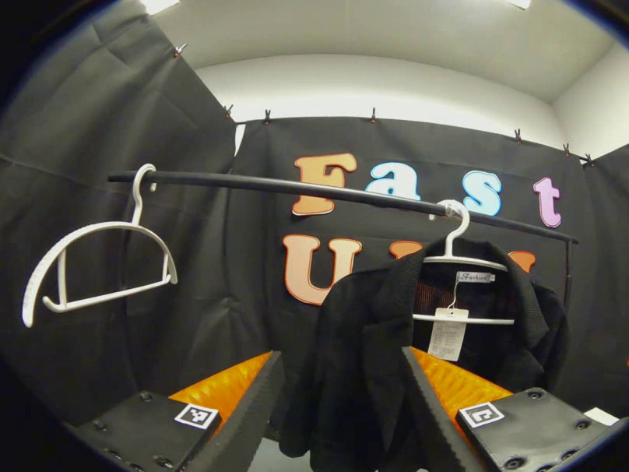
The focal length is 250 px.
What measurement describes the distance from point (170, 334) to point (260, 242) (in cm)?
65.2

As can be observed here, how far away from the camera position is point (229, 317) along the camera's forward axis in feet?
3.564

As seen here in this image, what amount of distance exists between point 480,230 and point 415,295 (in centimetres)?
85.6

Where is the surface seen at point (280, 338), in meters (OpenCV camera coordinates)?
(-0.173, 0.553, 1.094)

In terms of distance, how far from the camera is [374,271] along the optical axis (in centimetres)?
39.0

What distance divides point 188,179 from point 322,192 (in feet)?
0.615

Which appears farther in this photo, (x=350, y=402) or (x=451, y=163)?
(x=451, y=163)

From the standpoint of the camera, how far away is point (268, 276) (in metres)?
1.170

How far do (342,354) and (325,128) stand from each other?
1249 mm

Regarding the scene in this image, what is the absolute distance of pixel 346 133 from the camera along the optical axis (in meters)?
1.207

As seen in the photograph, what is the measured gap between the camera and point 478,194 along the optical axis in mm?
969

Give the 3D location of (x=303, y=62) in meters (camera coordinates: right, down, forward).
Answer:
(-0.154, -1.715, 1.677)

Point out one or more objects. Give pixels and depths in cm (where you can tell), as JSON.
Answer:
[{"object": "black jacket", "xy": [381, 346], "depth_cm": 30.8}, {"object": "paper tag", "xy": [448, 332], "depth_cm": 30.3}, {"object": "black rail", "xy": [311, 188], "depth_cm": 32.7}, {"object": "empty white hanger", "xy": [94, 264]}]

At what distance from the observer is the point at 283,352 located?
1.079 meters

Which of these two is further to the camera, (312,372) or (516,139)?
(516,139)

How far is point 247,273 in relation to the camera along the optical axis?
1.160 m

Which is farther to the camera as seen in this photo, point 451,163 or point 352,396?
point 451,163

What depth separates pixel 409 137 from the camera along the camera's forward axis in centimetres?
112.1
